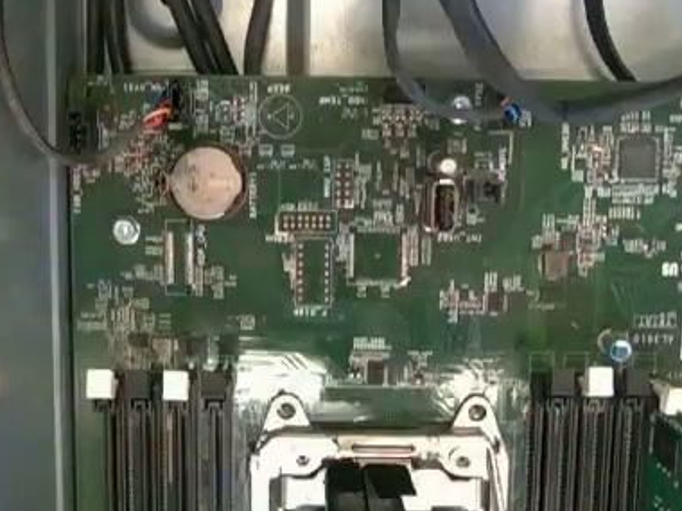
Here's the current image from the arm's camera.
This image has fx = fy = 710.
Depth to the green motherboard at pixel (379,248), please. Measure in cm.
20.8

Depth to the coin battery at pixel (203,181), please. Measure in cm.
19.8

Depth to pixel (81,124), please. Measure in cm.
19.3

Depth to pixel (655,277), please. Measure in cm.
21.2

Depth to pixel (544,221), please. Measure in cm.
20.8

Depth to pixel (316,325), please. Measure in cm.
21.0

